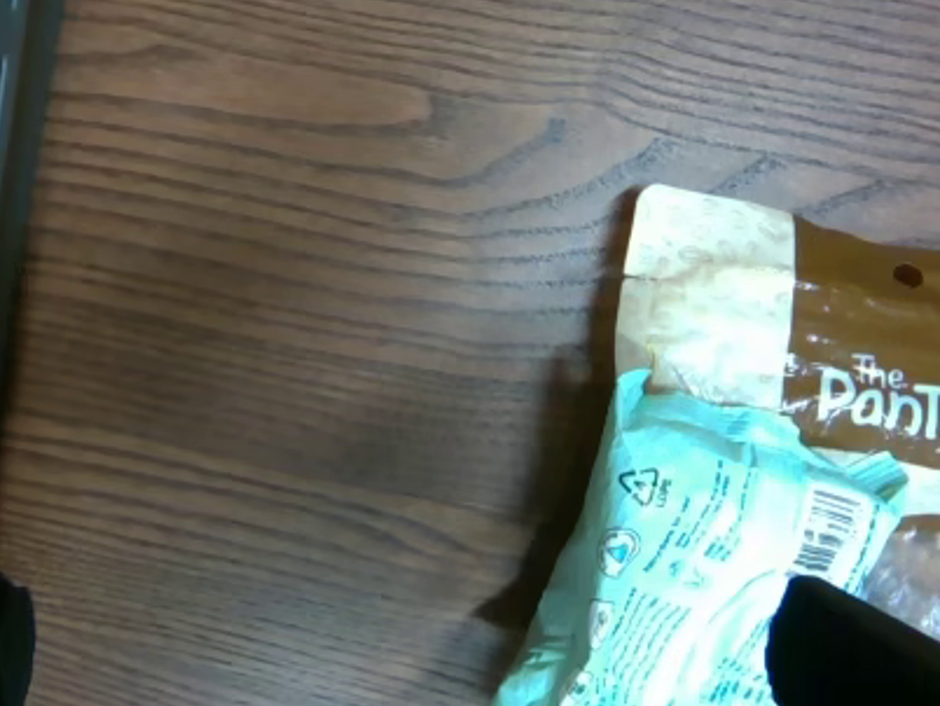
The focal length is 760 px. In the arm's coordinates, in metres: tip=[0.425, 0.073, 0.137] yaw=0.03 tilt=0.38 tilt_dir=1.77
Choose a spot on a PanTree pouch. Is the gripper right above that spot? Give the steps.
PanTree pouch: pixel (934, 356)
Going straight down, the gripper lands at: (411, 415)
Error right in the picture ~ 0.137 m
Error up in the picture ~ 0.024 m
Picture right, in the arm's axes = (cos(yaw), sin(yaw)) = (cos(0.03), sin(0.03)) = (1.000, 0.030)
Picture up, in the arm's axes = (-sin(yaw), cos(yaw)) = (-0.030, 1.000)
Move = error right * picture right + error up * picture up = 0.137 * (1.000, 0.030) + 0.024 * (-0.030, 1.000) = (0.136, 0.028) m
New position = tip + move = (0.425, 0.073) + (0.136, 0.028) = (0.561, 0.101) m
Distance to move = sqrt(0.136**2 + 0.028**2) = 0.139 m
Lined up (within 0.02 m)? 0.139 >= 0.02, so no
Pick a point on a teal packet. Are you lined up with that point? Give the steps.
Teal packet: pixel (721, 510)
Going straight down, the gripper lands at: (411, 415)
Error right in the picture ~ 0.076 m
Error up in the picture ~ -0.012 m
Picture right, in the arm's axes = (cos(yaw), sin(yaw)) = (cos(0.03), sin(0.03)) = (1.000, 0.030)
Picture up, in the arm's axes = (-sin(yaw), cos(yaw)) = (-0.030, 1.000)
Move = error right * picture right + error up * picture up = 0.076 * (1.000, 0.030) + (-0.012) * (-0.030, 1.000) = (0.076, -0.010) m
New position = tip + move = (0.425, 0.073) + (0.076, -0.010) = (0.501, 0.063) m
Distance to move = sqrt(0.076**2 + (-0.010)**2) = 0.077 m
Lined up (within 0.02 m)? 0.077 >= 0.02, so no
